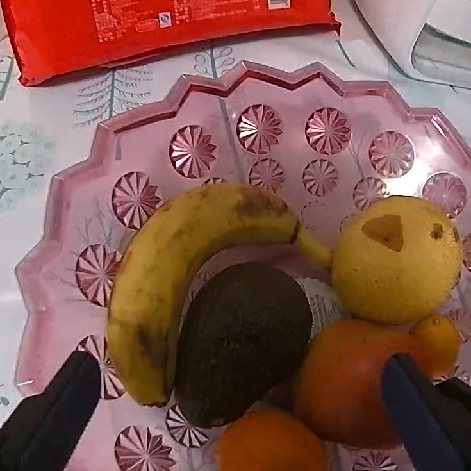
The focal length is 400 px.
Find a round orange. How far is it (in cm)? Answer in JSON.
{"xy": [272, 461], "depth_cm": 13.4}
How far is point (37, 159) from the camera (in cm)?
24.9
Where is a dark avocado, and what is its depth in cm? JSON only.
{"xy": [243, 339], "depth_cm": 16.0}
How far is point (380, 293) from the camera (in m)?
0.180
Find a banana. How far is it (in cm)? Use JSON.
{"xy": [204, 220], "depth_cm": 18.0}
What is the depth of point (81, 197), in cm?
17.1
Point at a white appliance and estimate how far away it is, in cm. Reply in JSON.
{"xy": [468, 4], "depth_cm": 23.0}
